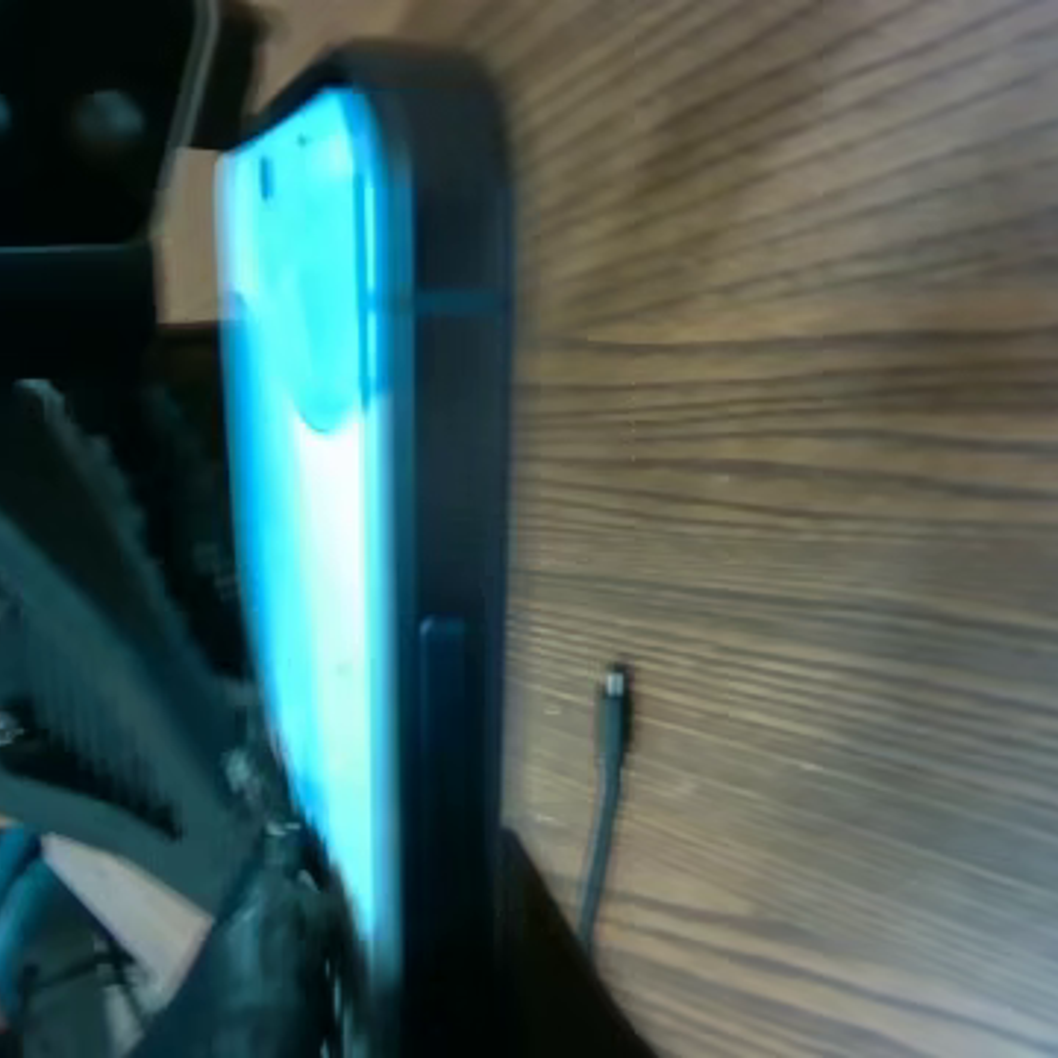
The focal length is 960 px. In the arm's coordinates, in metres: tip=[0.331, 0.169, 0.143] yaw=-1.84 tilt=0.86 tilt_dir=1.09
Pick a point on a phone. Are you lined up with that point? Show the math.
Phone: at (365, 204)
Where the gripper would land if lowered straight down: (1014, 563)
Gap right in the image ≈ 0.014 m (measured parallel to the ground, though from here the point appears left of the landing spot)
Gap up in the image ≈ 0.062 m
Image right, in the arm's axes = (cos(yaw), sin(yaw)) = (cos(-1.84), sin(-1.84)) = (-0.266, -0.964)
Image up, in the arm's axes = (-sin(yaw), cos(yaw)) = (0.964, -0.266)
Move = gap right × image right + gap up × image up = 0.014 × (-0.266, -0.964) + 0.062 × (0.964, -0.266) = (0.056, -0.030) m
New position = tip + move = (0.331, 0.169) + (0.056, -0.030) = (0.387, 0.139) m
Distance to move = √(0.056² + (-0.030)²) = 0.064 m
Lined up (within 0.02 m)? 0.064 ≥ 0.02, so no
